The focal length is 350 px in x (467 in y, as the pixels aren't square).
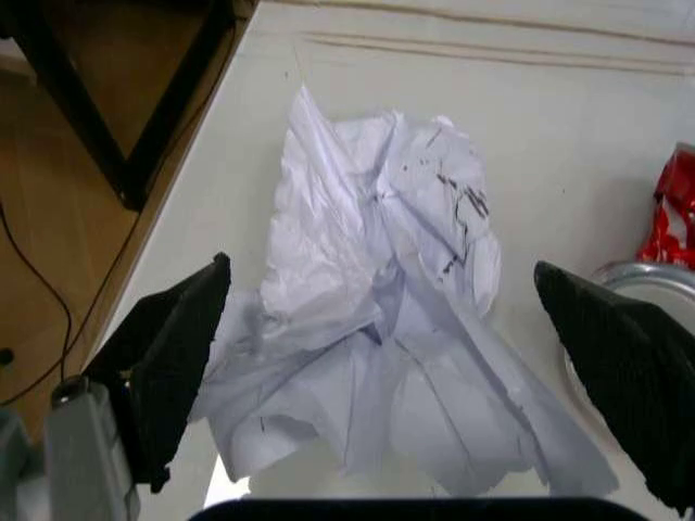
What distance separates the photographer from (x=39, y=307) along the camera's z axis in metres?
0.985

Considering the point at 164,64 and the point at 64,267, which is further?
the point at 164,64

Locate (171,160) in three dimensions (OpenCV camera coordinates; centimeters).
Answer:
(-59.2, -26.4, 119.1)

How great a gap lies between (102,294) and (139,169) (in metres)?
0.309

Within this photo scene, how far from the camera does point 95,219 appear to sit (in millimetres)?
1098

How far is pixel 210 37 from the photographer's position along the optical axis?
1354mm

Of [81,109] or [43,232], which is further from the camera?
[43,232]

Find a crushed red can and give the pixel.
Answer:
(679, 207)

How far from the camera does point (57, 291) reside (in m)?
1.005

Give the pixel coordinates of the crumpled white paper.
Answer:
[379,327]

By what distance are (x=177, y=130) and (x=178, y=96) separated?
90 millimetres

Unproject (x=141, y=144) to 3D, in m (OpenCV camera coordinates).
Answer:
(-0.651, -0.286, 1.119)

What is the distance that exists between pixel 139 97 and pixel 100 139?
0.463 metres

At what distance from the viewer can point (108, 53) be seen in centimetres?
138.9

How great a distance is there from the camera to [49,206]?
3.647ft

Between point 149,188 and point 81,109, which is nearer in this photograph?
point 81,109

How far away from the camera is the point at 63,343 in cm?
94.9

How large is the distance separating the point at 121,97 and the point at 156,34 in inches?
11.43

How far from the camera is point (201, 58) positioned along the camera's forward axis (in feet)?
4.325
